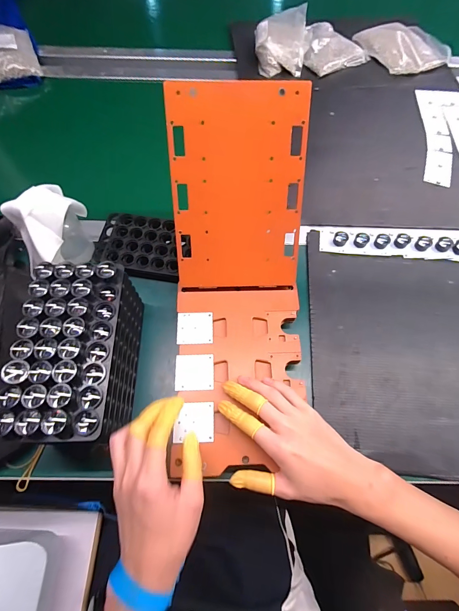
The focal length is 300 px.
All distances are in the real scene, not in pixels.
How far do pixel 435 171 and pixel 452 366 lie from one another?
1.224 feet

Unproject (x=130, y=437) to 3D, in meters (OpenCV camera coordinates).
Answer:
(-0.095, 0.127, 0.290)

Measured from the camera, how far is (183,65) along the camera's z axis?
2.448ft

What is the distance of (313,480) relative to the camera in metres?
0.304

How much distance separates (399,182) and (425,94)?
0.267 meters

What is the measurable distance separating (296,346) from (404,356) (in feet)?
0.512

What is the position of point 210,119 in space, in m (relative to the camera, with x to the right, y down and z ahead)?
(-0.021, -0.207, 0.348)

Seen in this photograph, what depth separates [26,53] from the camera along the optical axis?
681 mm

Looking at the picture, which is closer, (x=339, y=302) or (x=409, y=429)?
(x=409, y=429)

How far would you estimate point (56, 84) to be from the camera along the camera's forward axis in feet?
2.309

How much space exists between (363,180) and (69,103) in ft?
2.302

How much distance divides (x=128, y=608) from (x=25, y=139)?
94.7 centimetres

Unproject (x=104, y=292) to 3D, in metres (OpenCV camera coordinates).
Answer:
(-0.145, -0.014, 0.354)

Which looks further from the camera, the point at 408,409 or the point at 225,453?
the point at 408,409

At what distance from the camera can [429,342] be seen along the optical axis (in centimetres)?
42.2

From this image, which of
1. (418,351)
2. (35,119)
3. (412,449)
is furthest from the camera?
(35,119)

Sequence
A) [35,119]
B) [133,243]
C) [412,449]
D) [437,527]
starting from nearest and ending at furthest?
[437,527] < [412,449] < [133,243] < [35,119]

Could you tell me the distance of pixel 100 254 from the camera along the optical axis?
1.572 feet

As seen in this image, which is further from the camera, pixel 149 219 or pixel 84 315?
pixel 149 219

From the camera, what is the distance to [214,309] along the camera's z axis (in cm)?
42.1

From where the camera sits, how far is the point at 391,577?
68.5 centimetres

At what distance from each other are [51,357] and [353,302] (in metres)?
0.393

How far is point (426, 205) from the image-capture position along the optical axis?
1.743ft
